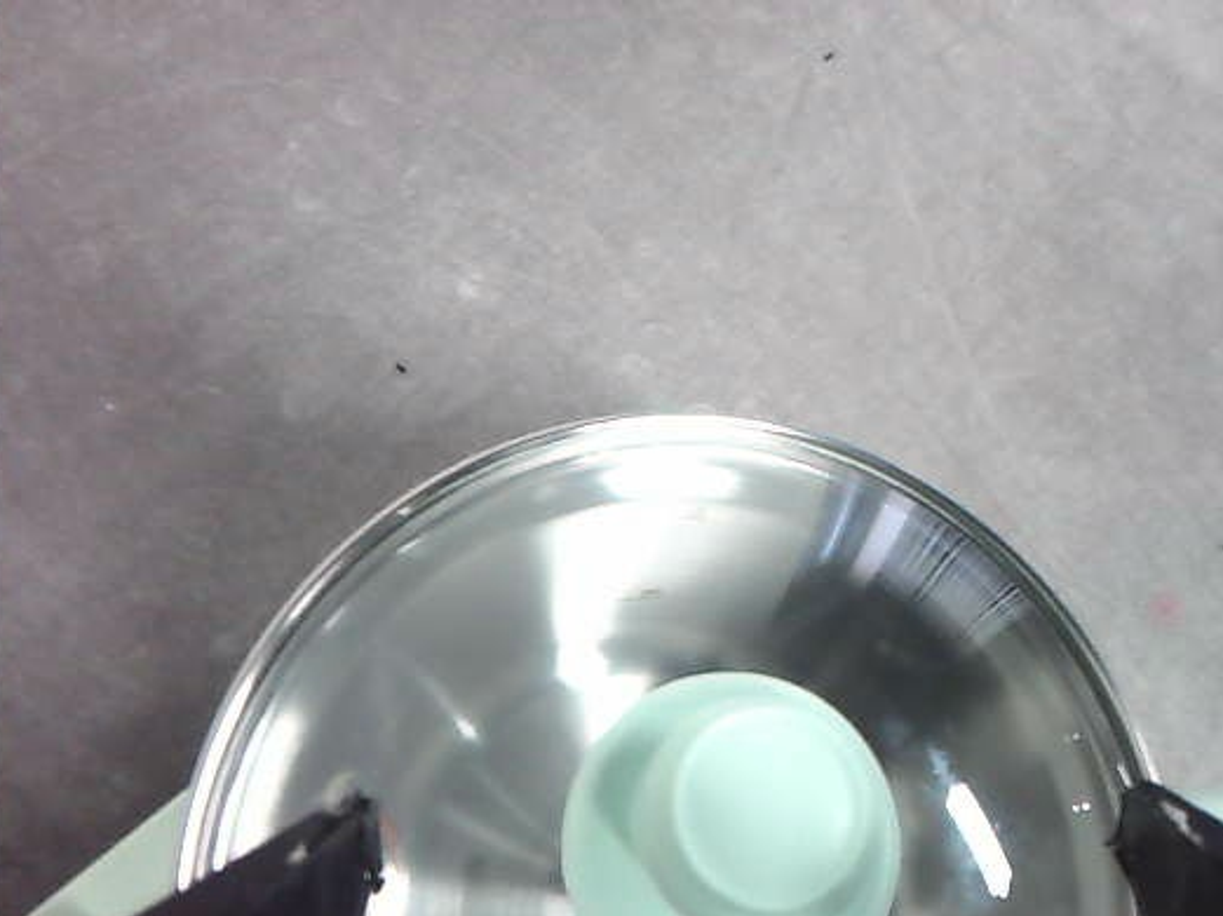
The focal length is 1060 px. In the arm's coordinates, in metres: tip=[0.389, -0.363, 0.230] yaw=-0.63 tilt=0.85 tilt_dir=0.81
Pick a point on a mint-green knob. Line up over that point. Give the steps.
Mint-green knob: pixel (735, 837)
Going straight down, the gripper lands at: (749, 842)
Gap right in the picture ~ -0.002 m
Gap up in the picture ~ 0.001 m
Picture right, in the arm's axes = (cos(yaw), sin(yaw)) = (cos(-0.63), sin(-0.63)) = (0.808, -0.589)
Picture up, in the arm's axes = (-sin(yaw), cos(yaw)) = (0.589, 0.808)
Move = gap right * picture right + gap up * picture up = -0.002 * (0.808, -0.589) + 0.001 * (0.589, 0.808) = (-0.001, 0.002) m
New position = tip + move = (0.389, -0.363) + (-0.001, 0.002) = (0.388, -0.361) m
Length of the move = sqrt((-0.001)**2 + 0.002**2) = 0.002 m
Lined up before the move (within 0.02 m)? 0.002 < 0.02, so yes
